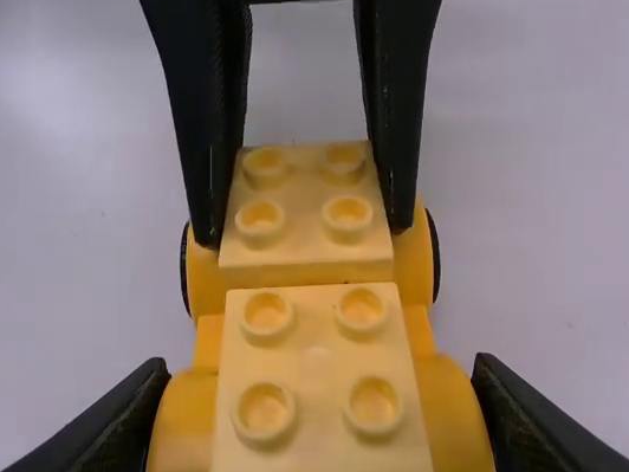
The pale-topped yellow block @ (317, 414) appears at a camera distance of seven centimetres.
